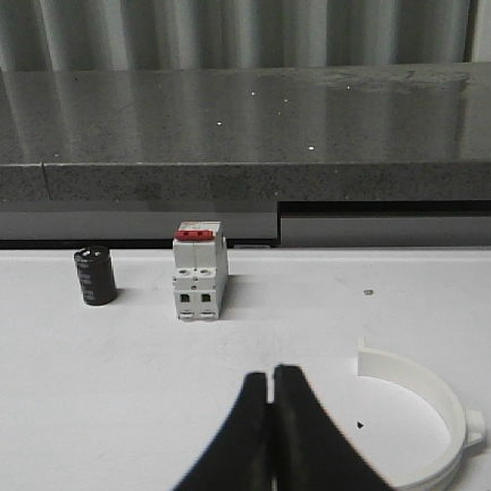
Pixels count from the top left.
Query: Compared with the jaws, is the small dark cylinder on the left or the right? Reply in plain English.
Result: From the hand's current position, the small dark cylinder is to the left.
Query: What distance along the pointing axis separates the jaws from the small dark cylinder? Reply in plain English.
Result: The axial distance from the jaws to the small dark cylinder is 35.2 centimetres.
